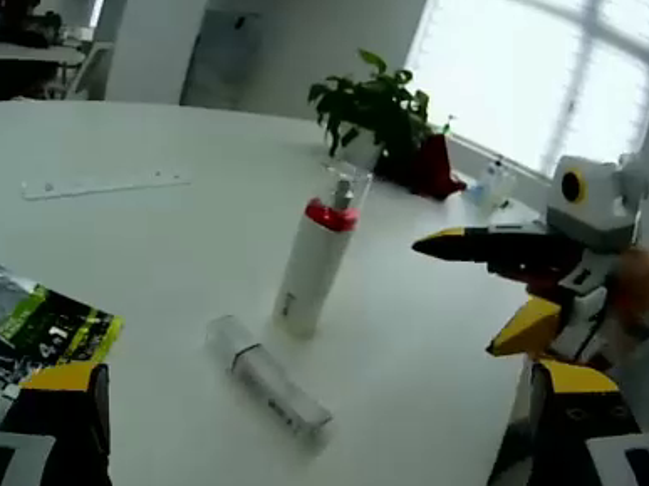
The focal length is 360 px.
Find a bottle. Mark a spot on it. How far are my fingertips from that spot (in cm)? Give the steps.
Where the fingertips would meet: at (313, 344), depth ≈ 12.4 cm
Bottle: at (331, 220), depth ≈ 28.7 cm
Ahead = object depth − fingertip depth = 28.7 − 12.4 = 16.3 cm
Right of the fingertips ≈ 1.1 cm
Down from the fingertips ≈ -4.0 cm
Total distance = √(ahead² + right² + down²) = √(16.3² + 1.1² + (-4.0)²) = 16.8 cm
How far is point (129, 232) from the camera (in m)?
0.39
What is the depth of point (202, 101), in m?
3.49
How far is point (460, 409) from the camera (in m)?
0.28
